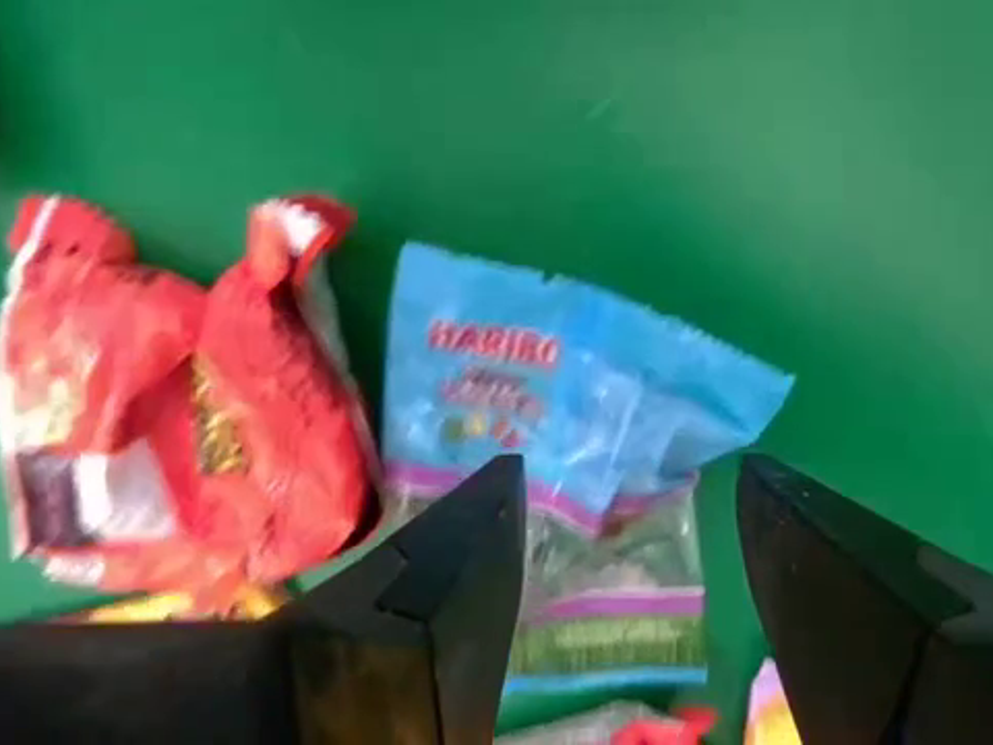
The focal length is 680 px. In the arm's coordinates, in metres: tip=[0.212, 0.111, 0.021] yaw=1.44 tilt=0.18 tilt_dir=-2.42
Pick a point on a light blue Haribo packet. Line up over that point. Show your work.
Light blue Haribo packet: at (567, 448)
Spot straight below the gripper: (646, 447)
Gap right in the image ≈ -0.015 m
Gap up in the image ≈ -0.001 m
Image right, in the arm's axes = (cos(yaw), sin(yaw)) = (cos(1.44), sin(1.44)) = (0.130, 0.991)
Image up, in the arm's axes = (-sin(yaw), cos(yaw)) = (-0.991, 0.130)
Move = gap right × image right + gap up × image up = -0.015 × (0.130, 0.991) + (-0.001) × (-0.991, 0.130) = (-0.001, -0.015) m
New position = tip + move = (0.212, 0.111) + (-0.001, -0.015) = (0.211, 0.096) m
Length of the move = √((-0.001)² + (-0.015)²) = 0.015 m
Lined up to begin with (within 0.02 m)? 0.015 < 0.02, so yes
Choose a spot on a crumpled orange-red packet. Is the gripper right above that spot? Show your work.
Crumpled orange-red packet: at (174, 414)
Spot straight below the gripper: (646, 447)
Gap right in the image ≈ -0.091 m
Gap up in the image ≈ 0.004 m
Image right, in the arm's axes = (cos(yaw), sin(yaw)) = (cos(1.44), sin(1.44)) = (0.130, 0.991)
Image up, in the arm's axes = (-sin(yaw), cos(yaw)) = (-0.991, 0.130)
Move = gap right × image right + gap up × image up = -0.091 × (0.130, 0.991) + 0.004 × (-0.991, 0.130) = (-0.016, -0.090) m
New position = tip + move = (0.212, 0.111) + (-0.016, -0.090) = (0.196, 0.021) m
Length of the move = √((-0.016)² + (-0.090)²) = 0.091 m
Lined up (within 0.02 m)? 0.091 ≥ 0.02, so no
